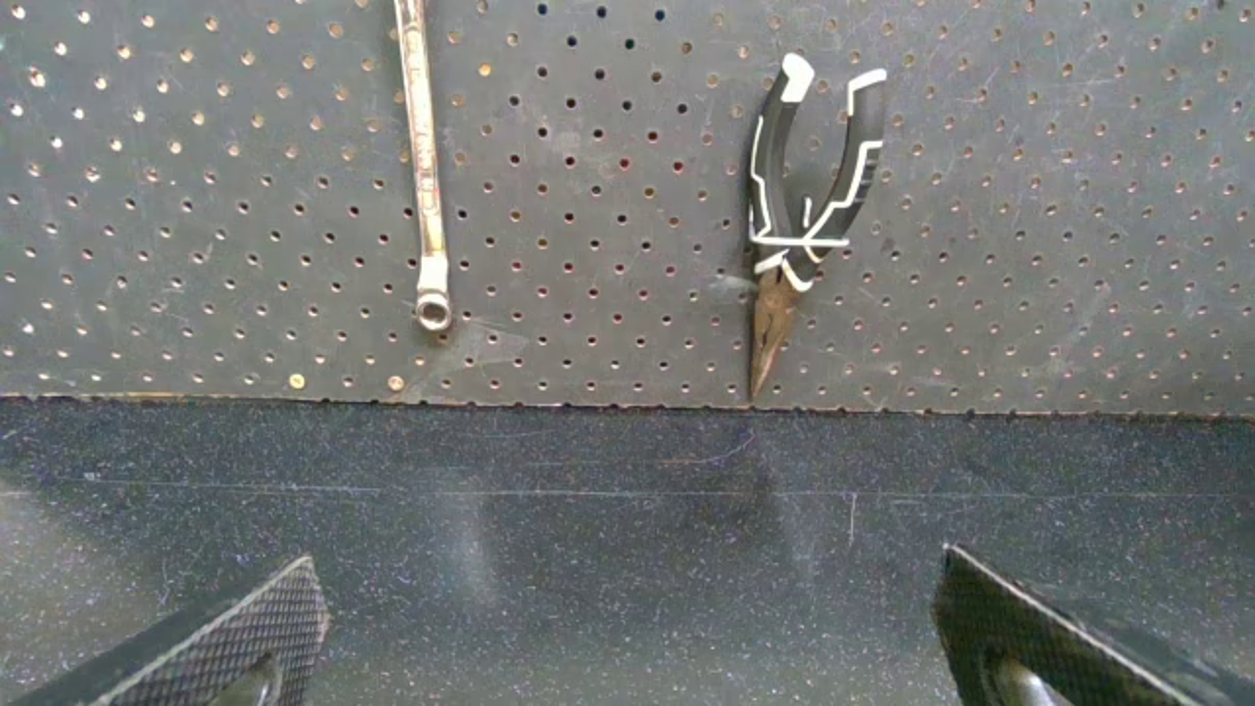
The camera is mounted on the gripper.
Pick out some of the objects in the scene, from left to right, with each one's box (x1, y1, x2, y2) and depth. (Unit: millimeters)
grey metal pegboard: [0, 0, 1255, 414], 299 mm
metal wrench: [396, 0, 453, 331], 324 mm
black and white pliers: [749, 53, 886, 398], 281 mm

